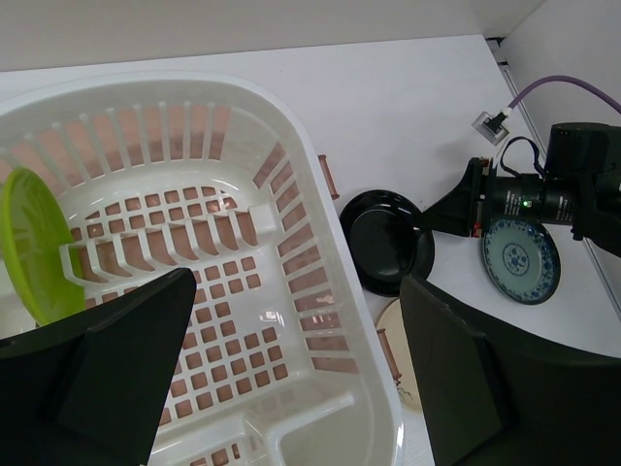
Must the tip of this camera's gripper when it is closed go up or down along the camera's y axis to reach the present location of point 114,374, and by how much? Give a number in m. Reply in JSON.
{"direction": "down", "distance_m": 0.017}

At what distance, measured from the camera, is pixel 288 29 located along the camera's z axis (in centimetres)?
53.7

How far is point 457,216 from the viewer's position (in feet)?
1.619

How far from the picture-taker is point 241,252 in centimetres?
45.8

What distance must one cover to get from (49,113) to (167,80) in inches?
3.75

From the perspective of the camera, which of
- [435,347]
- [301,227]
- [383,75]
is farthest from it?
[383,75]

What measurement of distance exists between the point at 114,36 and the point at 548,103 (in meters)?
0.748

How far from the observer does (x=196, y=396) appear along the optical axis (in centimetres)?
40.1

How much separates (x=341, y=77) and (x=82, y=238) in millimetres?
428

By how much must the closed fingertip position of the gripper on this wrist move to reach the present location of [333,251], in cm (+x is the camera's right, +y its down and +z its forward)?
(2.6, -0.3, 18.7)

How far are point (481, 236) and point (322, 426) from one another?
0.304 meters

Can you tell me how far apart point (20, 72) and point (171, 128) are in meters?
0.228

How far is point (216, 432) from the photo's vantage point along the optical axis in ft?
1.236

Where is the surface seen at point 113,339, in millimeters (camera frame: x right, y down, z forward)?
(-48, 25, 92)

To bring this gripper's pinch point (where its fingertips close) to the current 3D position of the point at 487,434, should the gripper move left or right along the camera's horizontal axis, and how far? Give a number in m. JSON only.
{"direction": "right", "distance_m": 0.042}

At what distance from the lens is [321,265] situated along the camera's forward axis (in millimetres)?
360

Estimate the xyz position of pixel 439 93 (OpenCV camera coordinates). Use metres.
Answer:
(0.221, -0.245, 0.652)

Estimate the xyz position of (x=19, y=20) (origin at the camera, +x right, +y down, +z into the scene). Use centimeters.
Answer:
(-29.9, -22.2, 39.0)

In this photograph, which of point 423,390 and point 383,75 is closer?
point 423,390

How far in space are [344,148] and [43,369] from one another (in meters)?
0.525

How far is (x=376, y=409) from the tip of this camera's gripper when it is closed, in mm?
227

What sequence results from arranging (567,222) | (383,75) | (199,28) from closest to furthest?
(567,222), (199,28), (383,75)

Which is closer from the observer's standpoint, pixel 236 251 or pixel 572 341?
pixel 236 251

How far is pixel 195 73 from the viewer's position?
33.1 cm

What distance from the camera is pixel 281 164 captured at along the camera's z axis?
387 mm

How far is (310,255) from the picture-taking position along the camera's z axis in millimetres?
375
